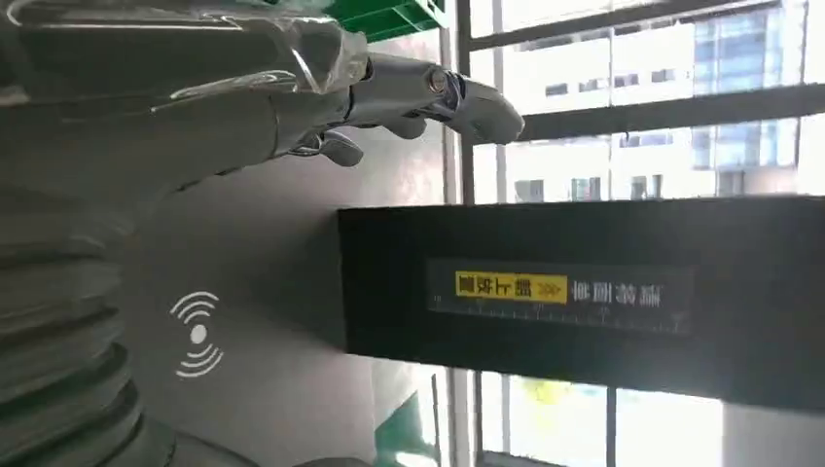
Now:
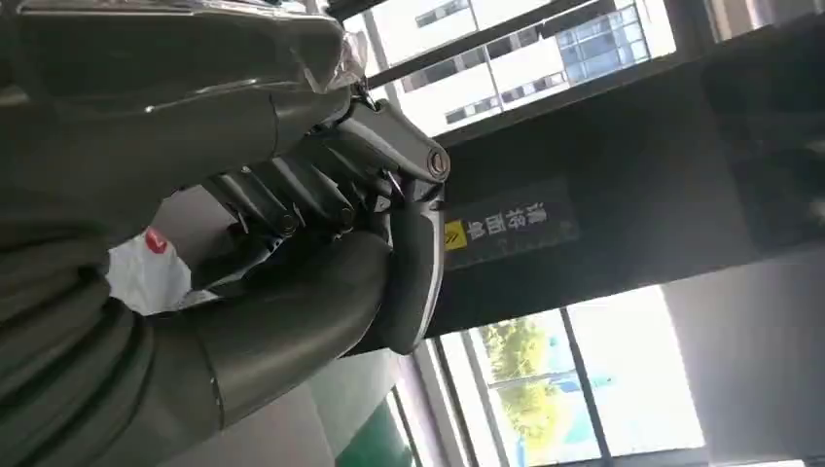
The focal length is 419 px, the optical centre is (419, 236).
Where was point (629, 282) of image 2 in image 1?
[729, 390]
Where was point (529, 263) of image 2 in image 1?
[626, 337]
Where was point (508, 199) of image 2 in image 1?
[624, 269]
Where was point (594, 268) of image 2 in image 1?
[695, 364]
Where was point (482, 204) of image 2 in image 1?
[594, 266]
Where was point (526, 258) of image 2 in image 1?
[625, 331]
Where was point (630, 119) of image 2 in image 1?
[793, 227]
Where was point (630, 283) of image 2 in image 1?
[730, 392]
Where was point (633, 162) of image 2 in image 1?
[779, 274]
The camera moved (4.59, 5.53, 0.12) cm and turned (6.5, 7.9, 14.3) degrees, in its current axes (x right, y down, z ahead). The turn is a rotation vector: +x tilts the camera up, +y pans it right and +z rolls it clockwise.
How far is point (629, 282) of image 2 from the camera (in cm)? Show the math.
Match in image 1: (729, 390)
Lens distortion: small
Without the rotation = (729, 390) rotated by (-6.5, -7.9, -14.3) degrees = (688, 357)
Shift in y = 357 - 282 = 75 px
Pixels from centre = 357 - 236 = 121 px
Depth = (focal length * move down - pixels from centre * move ahead) / shift = (419 * 5.53 - 121 * 0.12) / 75 = (2317.07 - 14.52) / 75 = 2302.55 / 75 = 30.7 cm
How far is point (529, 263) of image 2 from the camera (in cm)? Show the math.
Match in image 1: (626, 337)
Lens distortion: small
Without the rotation = (626, 337) rotated by (-6.5, -7.9, -14.3) degrees = (586, 334)
Shift in y = 334 - 263 = 71 px
Pixels from centre = 334 - 236 = 98 px
Depth = (focal length * move down - pixels from centre * move ahead) / shift = (419 * 5.53 - 98 * 0.12) / 71 = (2317.07 - 11.76) / 71 = 2305.31 / 71 = 32.5 cm
